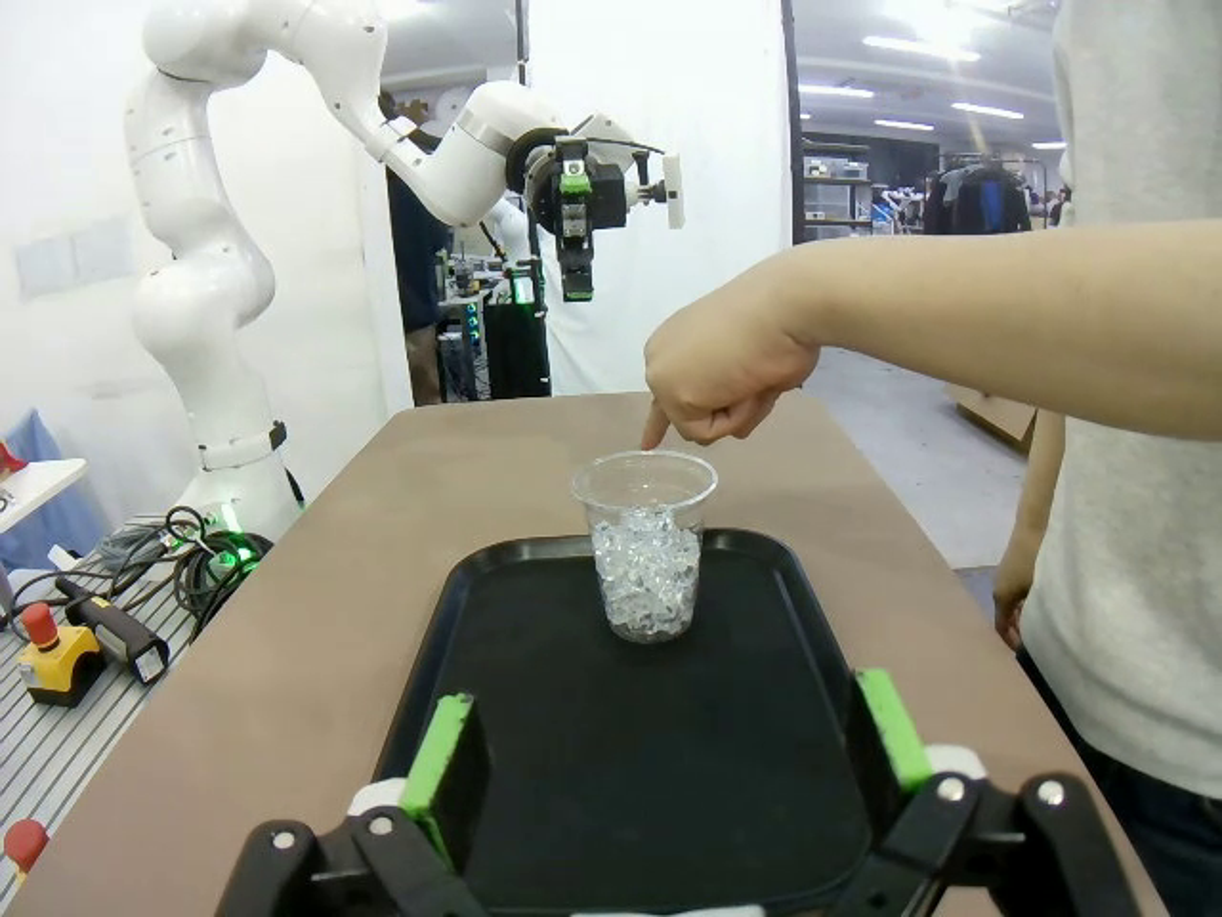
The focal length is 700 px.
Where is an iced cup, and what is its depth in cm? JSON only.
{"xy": [625, 478], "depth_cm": 43.9}
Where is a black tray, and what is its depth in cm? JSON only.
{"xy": [676, 774], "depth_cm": 32.1}
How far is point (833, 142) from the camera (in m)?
4.819
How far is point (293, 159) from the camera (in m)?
1.625
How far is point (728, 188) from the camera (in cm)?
219.3
